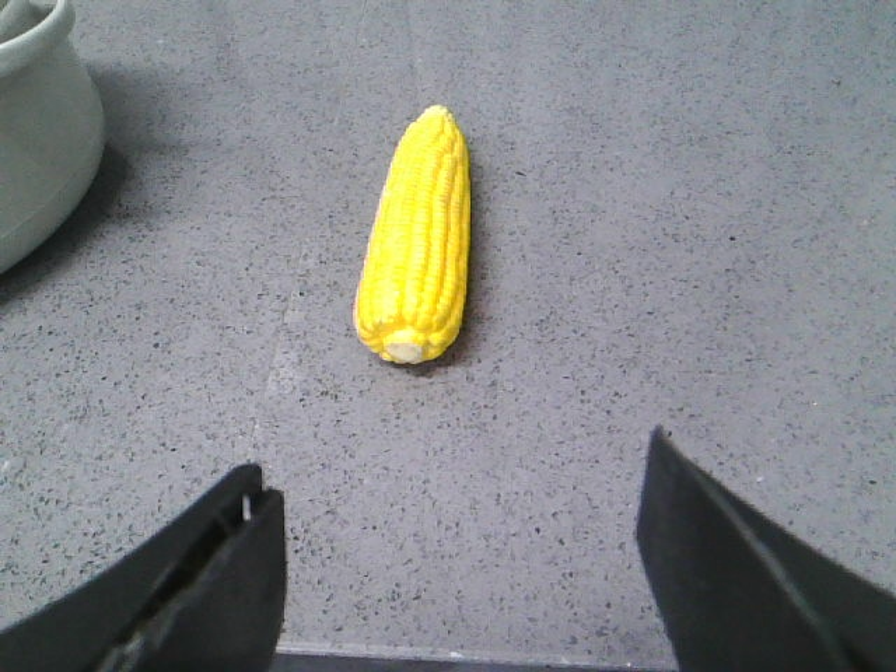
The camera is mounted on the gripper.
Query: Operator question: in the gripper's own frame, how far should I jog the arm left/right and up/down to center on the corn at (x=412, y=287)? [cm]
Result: 1.9 left and 2.4 down
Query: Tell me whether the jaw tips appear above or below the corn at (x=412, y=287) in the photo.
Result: below
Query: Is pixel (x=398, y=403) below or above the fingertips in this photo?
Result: above
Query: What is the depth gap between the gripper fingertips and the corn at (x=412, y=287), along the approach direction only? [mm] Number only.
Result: 196
